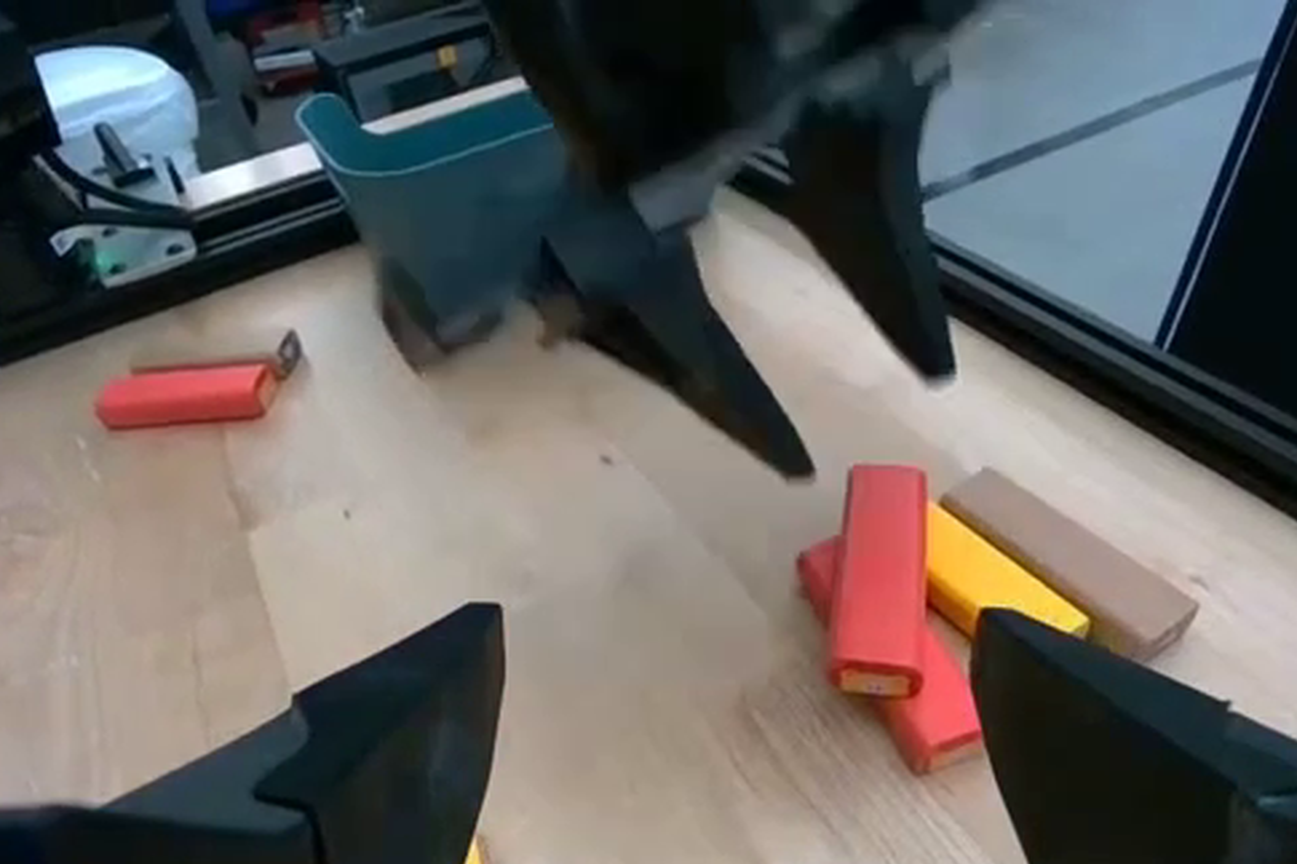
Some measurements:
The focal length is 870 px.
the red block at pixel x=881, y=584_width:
2.4 centimetres
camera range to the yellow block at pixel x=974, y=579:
25.5 centimetres
